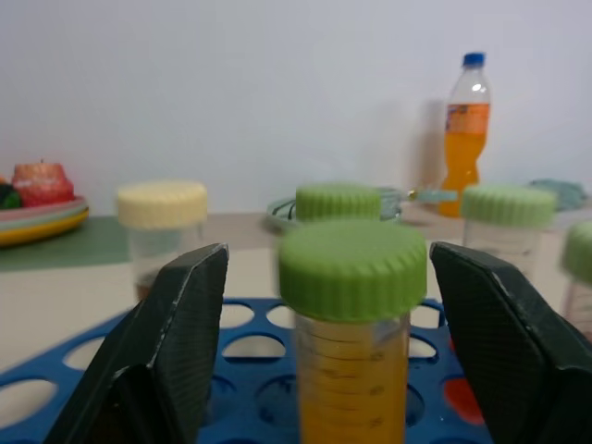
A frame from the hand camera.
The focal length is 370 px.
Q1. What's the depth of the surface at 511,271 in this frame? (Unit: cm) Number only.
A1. 7.5

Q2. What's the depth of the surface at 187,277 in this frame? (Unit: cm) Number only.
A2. 7.5

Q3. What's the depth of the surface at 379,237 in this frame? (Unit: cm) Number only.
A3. 9.0

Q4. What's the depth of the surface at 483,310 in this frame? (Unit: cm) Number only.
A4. 7.6

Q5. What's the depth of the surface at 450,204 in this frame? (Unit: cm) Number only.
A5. 59.6

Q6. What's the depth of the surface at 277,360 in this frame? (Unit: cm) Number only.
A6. 15.8

